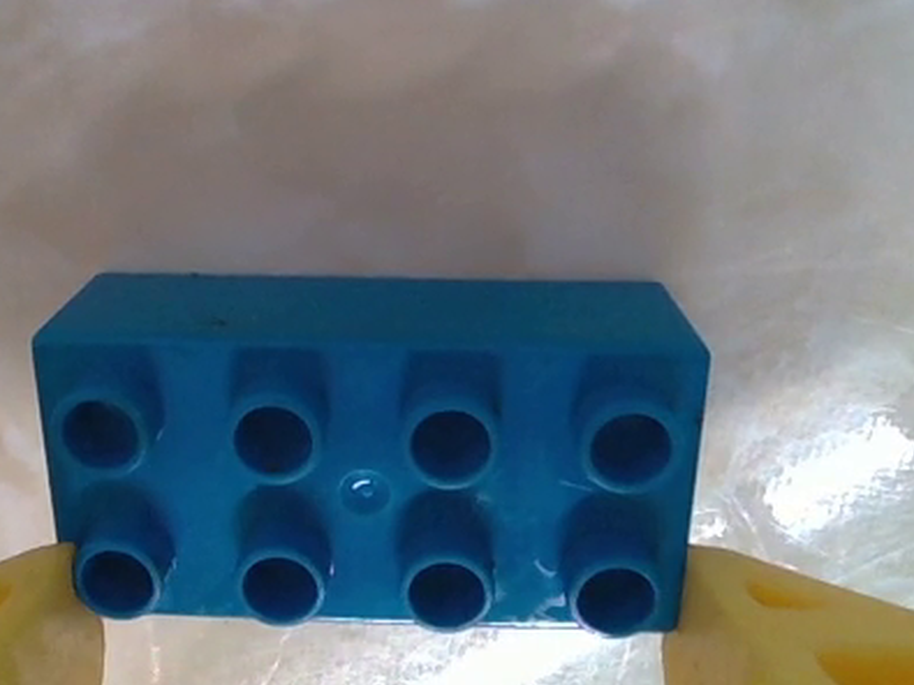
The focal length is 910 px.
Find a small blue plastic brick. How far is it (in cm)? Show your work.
Pixel: (447, 454)
Edges: (47, 450), (695, 460)
Apparent size = √((695 − 47)² + (460 − 450)²) = 648 px
Real size ≈ 6.1 cm
Distance = focal length × real size / apparent size = 910 × 6.1 / 648 = 8.6 cm
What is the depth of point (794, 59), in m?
0.092
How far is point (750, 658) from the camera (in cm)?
7.2
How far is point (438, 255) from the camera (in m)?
0.101
